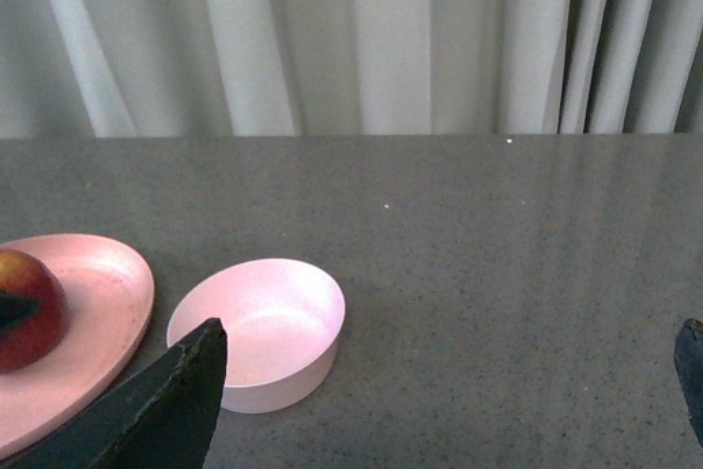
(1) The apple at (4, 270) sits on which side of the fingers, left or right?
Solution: left
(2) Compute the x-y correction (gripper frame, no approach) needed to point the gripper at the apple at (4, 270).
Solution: left 29.0 centimeters; down 15.4 centimeters
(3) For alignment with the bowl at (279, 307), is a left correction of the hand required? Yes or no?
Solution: yes
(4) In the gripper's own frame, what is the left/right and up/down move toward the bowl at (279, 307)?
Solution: left 11.0 centimeters; down 21.2 centimeters
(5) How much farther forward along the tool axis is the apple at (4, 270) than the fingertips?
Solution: 22.9 centimeters
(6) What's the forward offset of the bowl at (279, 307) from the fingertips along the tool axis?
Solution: 26.0 centimeters
